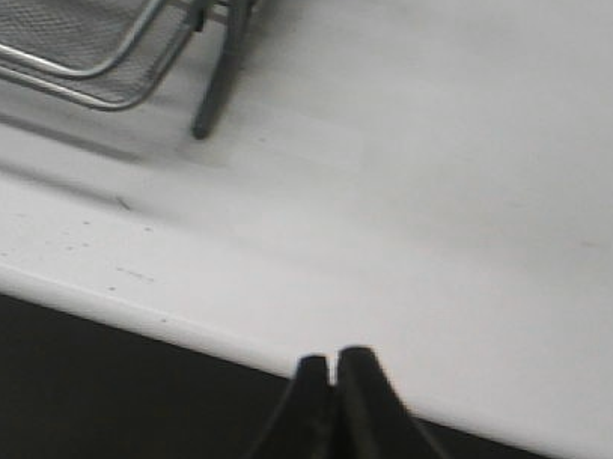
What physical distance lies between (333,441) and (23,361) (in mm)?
1041

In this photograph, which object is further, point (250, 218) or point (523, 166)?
point (523, 166)

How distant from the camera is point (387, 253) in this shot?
16.42 inches

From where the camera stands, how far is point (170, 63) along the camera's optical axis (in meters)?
0.38

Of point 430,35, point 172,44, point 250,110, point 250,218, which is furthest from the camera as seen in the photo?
point 430,35

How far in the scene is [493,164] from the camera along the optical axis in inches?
17.83

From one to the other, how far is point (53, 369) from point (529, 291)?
2.615ft

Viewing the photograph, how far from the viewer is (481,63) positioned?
48.5cm

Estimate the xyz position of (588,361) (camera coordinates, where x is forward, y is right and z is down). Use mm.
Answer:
(407, 154, 73)

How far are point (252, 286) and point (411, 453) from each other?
318mm

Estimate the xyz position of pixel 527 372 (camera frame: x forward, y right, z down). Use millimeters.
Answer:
(399, 119, 77)

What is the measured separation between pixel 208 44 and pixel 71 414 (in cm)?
71.8

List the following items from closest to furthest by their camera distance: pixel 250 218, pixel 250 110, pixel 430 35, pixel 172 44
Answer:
pixel 172 44, pixel 250 218, pixel 250 110, pixel 430 35

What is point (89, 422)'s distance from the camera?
1.02 metres

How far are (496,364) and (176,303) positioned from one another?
0.17m

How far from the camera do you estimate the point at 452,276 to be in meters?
0.42

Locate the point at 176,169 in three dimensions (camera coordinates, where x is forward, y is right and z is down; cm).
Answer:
(42.0, -7.3, -3.4)

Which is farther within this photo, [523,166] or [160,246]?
[523,166]

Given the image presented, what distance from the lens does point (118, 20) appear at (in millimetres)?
450

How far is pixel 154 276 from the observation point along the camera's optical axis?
1.288 ft

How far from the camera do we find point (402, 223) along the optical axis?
427 millimetres

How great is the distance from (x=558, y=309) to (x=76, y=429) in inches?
30.81

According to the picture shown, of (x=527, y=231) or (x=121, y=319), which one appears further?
(x=527, y=231)
